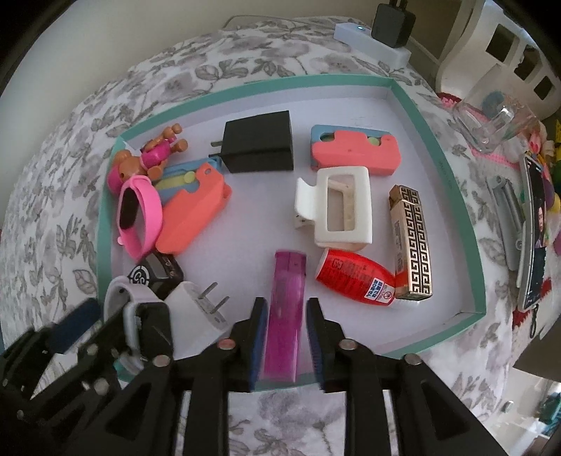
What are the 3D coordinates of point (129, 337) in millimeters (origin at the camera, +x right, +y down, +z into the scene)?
(-85, 49, 88)

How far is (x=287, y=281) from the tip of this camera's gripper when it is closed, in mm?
16

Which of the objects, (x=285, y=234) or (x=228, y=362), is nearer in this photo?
(x=228, y=362)

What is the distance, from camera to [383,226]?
0.497 feet

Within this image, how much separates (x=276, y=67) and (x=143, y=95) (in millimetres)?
203

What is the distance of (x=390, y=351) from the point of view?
0.129m

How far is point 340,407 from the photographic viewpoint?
12.8cm

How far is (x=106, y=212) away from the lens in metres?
0.146

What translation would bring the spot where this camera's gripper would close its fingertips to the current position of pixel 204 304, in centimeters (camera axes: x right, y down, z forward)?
(-5.3, 0.1, 0.1)

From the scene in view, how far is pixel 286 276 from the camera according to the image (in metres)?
0.130

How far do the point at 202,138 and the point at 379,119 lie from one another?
0.176 m

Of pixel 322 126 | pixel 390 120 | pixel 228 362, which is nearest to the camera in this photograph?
pixel 228 362

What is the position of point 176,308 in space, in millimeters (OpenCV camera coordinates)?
(-69, 39, 121)

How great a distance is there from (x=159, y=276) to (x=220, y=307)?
0.153 feet

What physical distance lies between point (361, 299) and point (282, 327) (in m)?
0.053

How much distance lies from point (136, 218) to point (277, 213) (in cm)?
13.1

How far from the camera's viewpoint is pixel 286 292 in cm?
12.9

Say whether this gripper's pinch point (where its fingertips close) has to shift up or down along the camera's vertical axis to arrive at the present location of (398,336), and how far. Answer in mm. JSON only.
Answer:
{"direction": "down", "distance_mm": 31}

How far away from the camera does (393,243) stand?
148 millimetres

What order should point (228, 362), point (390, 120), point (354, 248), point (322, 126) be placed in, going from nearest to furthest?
point (228, 362), point (354, 248), point (322, 126), point (390, 120)

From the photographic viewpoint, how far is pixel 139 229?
6.37 inches

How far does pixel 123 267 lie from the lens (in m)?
0.159

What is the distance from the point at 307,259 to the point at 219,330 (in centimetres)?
7.6

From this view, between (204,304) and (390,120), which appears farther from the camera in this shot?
(390,120)

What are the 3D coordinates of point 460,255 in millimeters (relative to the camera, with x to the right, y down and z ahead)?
(146, 7, 135)

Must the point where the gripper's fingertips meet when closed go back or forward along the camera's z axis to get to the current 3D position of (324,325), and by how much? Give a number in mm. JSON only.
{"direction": "back", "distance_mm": 39}

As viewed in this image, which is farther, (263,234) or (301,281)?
(263,234)
